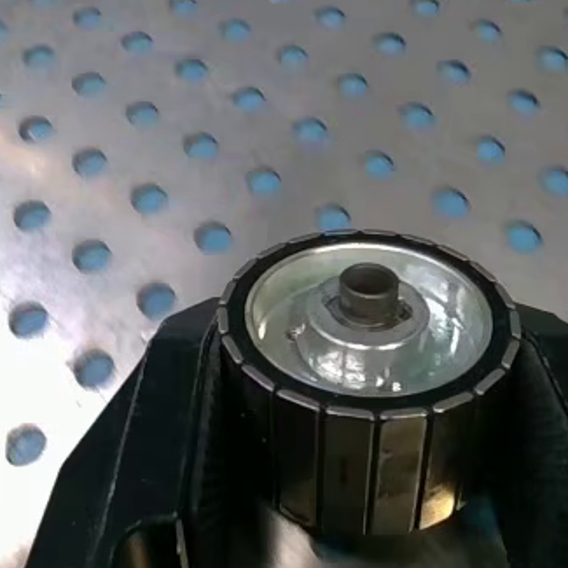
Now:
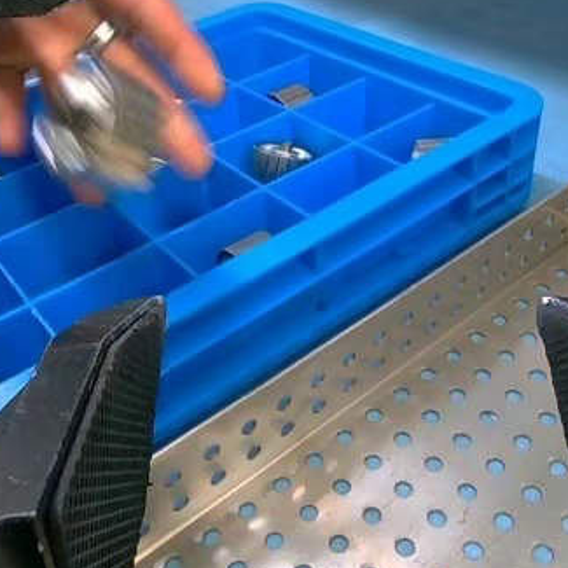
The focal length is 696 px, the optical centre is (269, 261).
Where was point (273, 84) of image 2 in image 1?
out of view
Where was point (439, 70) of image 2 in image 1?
out of view
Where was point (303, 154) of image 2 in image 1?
out of view
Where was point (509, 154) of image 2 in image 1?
out of view
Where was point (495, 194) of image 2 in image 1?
out of view
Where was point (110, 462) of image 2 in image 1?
on the gripper
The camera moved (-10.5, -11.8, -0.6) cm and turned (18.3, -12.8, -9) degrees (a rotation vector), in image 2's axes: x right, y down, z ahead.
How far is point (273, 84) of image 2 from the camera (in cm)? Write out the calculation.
In image 1: out of view, so can't triangulate
Depth by eye ≈ 41.3 cm
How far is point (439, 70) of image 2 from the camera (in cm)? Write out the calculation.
In image 1: out of view, so can't triangulate
Depth by eye ≈ 35.4 cm
